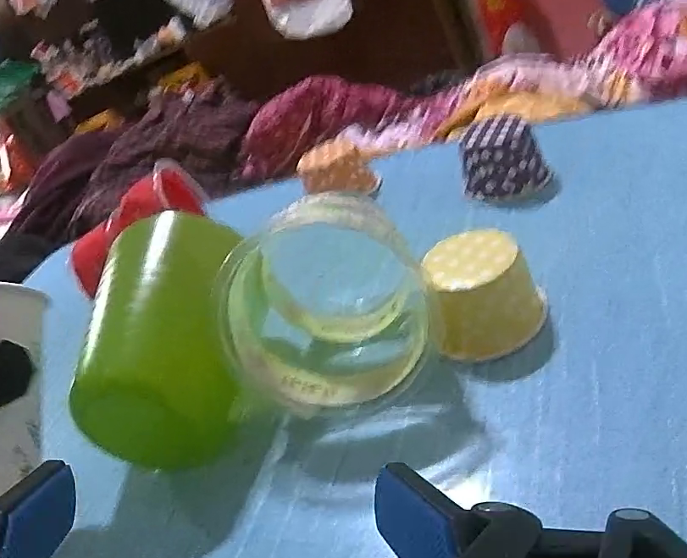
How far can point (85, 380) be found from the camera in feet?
0.65

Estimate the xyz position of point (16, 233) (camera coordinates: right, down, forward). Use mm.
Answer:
(-657, -103, 1159)

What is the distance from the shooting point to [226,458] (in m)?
0.22

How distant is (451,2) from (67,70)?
1.98 m

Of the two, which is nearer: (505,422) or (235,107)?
(505,422)

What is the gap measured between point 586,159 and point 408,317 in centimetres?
15.2

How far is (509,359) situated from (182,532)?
0.419 ft

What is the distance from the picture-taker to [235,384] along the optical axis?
0.22m

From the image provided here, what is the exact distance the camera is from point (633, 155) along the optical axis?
0.971 ft

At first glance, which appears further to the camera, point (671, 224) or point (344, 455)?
point (671, 224)

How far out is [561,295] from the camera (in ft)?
0.76

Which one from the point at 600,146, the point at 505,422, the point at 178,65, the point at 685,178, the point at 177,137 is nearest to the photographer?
the point at 505,422

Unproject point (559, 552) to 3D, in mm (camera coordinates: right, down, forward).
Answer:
(33, 39, 83)

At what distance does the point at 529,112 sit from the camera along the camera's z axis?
824mm

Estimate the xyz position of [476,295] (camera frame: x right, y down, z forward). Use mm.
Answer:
(45, 5, 210)

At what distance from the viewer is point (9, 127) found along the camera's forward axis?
9.112ft

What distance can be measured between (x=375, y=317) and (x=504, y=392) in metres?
0.06

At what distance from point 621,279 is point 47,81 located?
3.34m

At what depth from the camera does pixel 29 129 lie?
2.86 metres

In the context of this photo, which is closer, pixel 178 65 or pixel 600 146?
pixel 600 146

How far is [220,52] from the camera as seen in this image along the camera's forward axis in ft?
8.58

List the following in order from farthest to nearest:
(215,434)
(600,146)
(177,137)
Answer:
1. (177,137)
2. (600,146)
3. (215,434)

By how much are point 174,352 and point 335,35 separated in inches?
95.71
